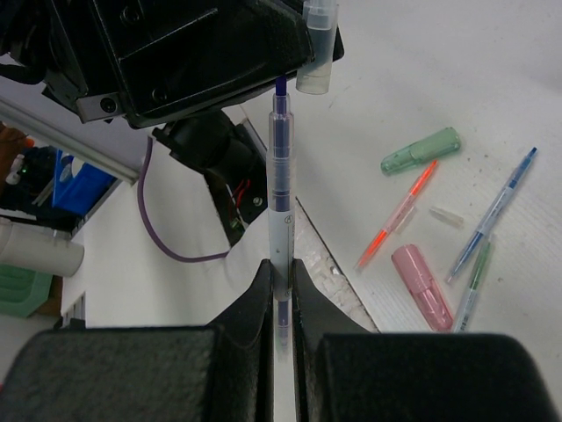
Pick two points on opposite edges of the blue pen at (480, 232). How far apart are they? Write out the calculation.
True span ≈ 14.5 cm
Opposite edges: (449, 282), (535, 148)
Span in the image = sqrt((535 - 449)^2 + (282 - 148)^2) = 159 px
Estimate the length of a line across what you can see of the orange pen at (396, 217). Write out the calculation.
True span ≈ 13.8 cm
Opposite edges: (360, 268), (437, 162)
Span in the image = sqrt((437 - 360)^2 + (268 - 162)^2) = 131 px
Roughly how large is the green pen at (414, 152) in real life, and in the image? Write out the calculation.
True span ≈ 8.4 cm
Opposite edges: (381, 166), (458, 136)
Span in the image = sqrt((458 - 381)^2 + (166 - 136)^2) = 83 px
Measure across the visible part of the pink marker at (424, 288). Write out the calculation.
True span ≈ 2.3 cm
Opposite edges: (412, 295), (434, 283)
Span in the image = sqrt((434 - 412)^2 + (295 - 283)^2) = 25 px
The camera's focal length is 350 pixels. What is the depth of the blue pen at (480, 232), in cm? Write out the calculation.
Distance = focal length * true span / span in the image = 350 * 14.5 / 159 = 31.9 cm
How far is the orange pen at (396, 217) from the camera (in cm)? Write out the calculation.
Distance = focal length * true span / span in the image = 350 * 13.8 / 131 = 36.9 cm
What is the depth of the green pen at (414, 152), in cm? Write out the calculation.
Distance = focal length * true span / span in the image = 350 * 8.4 / 83 = 35.4 cm
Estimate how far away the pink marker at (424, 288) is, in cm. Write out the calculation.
Distance = focal length * true span / span in the image = 350 * 2.3 / 25 = 32.2 cm
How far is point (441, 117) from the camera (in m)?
0.382
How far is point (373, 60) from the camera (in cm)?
48.0
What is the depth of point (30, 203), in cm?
137.5
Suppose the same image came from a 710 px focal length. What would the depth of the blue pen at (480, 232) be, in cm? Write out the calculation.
Distance = focal length * true span / span in the image = 710 * 14.5 / 159 = 64.7 cm
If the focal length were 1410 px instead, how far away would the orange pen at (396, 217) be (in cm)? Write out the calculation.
Distance = focal length * true span / span in the image = 1410 * 13.8 / 131 = 148.5 cm
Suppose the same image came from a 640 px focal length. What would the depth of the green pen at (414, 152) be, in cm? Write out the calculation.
Distance = focal length * true span / span in the image = 640 * 8.4 / 83 = 64.8 cm
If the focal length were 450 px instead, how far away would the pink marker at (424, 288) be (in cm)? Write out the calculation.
Distance = focal length * true span / span in the image = 450 * 2.3 / 25 = 41.4 cm
